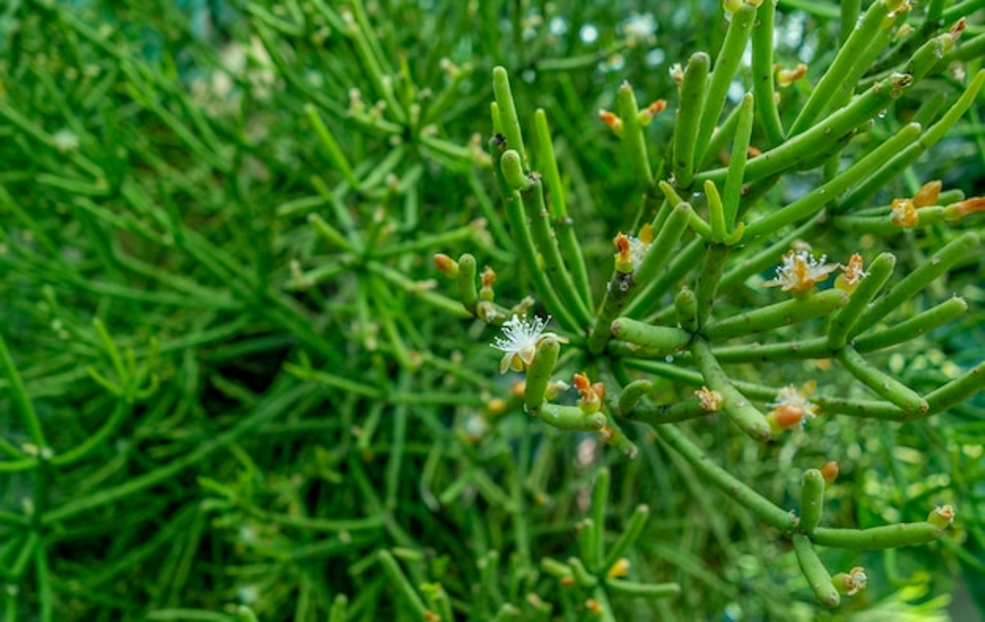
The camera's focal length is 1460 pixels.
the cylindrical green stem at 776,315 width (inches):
0.2
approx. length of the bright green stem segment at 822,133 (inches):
2.4
